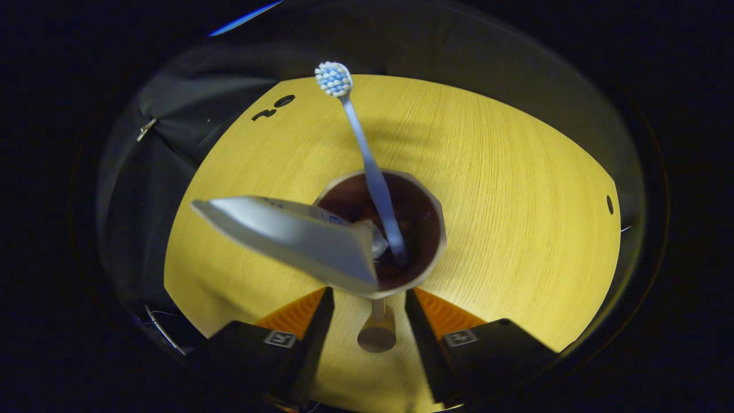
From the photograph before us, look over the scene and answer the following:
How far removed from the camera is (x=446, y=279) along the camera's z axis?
17.1cm

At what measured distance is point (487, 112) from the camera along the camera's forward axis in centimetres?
24.1

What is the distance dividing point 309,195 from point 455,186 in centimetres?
18.3

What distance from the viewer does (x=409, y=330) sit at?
0.515ft

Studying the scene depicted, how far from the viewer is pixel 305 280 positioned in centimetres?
18.9

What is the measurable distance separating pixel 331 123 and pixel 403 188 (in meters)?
0.231

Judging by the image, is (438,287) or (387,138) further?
(387,138)

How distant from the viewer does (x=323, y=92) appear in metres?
0.310

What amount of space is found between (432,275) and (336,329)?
12.7 cm

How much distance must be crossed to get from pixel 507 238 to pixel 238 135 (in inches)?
20.86

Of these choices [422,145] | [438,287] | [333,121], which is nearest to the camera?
[438,287]

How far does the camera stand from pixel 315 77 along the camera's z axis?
347 mm

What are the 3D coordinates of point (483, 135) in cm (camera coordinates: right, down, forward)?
(18.6, -13.8, 22.6)

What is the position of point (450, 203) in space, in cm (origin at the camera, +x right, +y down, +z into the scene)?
(9.7, -1.0, 19.9)

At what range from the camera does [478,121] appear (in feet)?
0.776

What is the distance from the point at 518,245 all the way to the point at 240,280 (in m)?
0.371

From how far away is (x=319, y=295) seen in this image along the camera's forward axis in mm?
121

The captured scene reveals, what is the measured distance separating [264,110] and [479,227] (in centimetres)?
49.0

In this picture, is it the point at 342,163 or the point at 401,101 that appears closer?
the point at 342,163

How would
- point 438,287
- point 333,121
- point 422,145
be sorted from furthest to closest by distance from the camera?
1. point 333,121
2. point 422,145
3. point 438,287

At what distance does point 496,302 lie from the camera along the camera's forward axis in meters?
0.151

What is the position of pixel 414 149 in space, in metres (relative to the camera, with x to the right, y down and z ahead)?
(0.065, -0.094, 0.229)

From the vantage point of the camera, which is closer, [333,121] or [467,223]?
[467,223]
